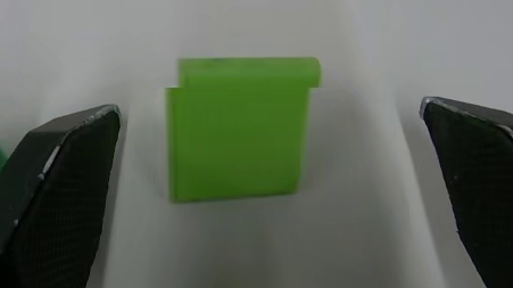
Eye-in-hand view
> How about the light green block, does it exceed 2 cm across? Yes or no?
yes
